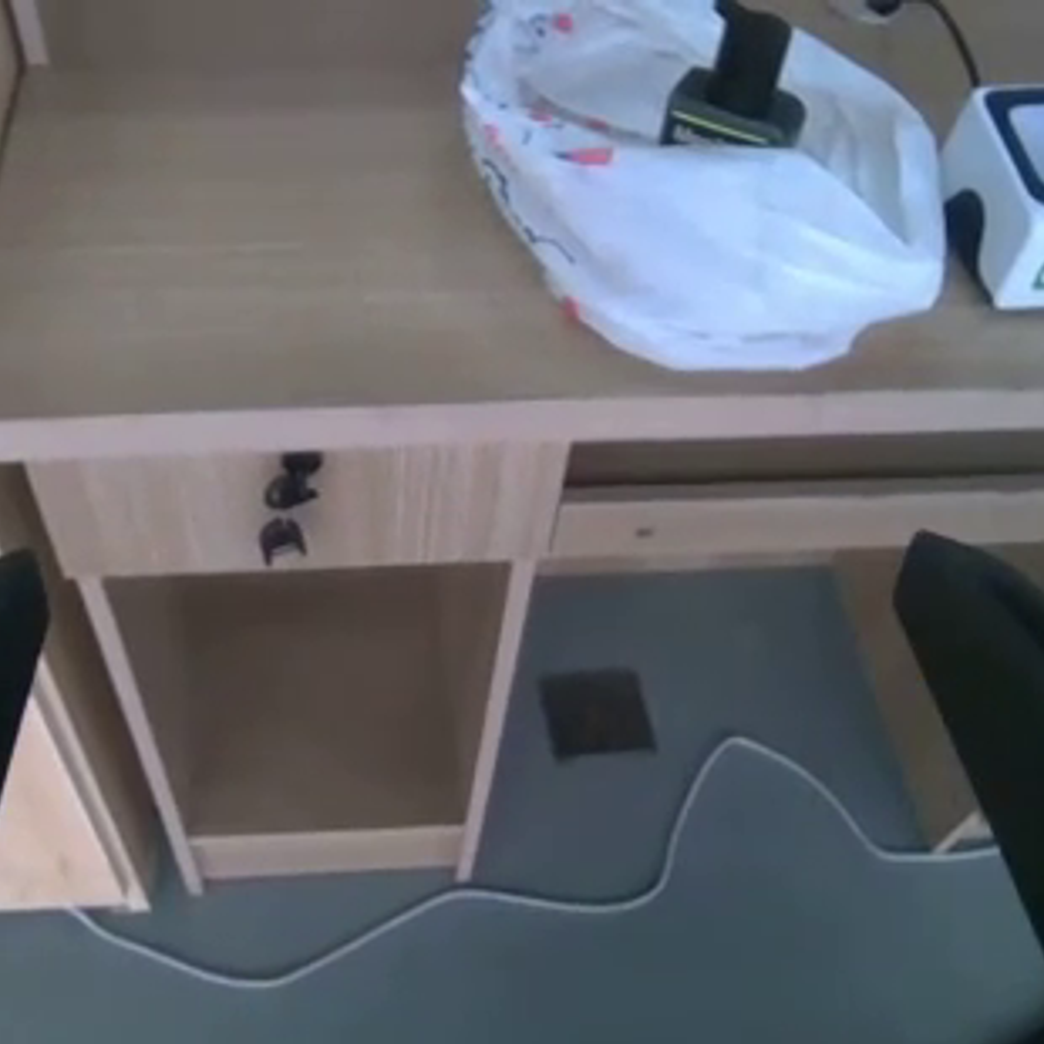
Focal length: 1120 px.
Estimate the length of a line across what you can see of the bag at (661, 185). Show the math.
Real size ≈ 24.6 cm
Endpoints: (486, 185), (937, 185)
Apparent size = 937 - 486 = 451 px
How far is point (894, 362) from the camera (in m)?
0.581
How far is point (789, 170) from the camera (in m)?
0.520
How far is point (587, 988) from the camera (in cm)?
108.3
